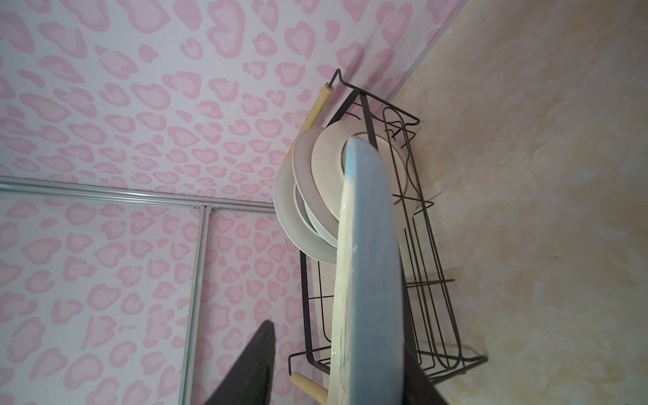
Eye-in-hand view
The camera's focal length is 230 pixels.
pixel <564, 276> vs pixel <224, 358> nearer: pixel <564, 276>
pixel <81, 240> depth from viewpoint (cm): 68.0
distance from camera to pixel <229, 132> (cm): 62.2
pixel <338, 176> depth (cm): 36.2
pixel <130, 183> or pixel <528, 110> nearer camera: pixel <528, 110>
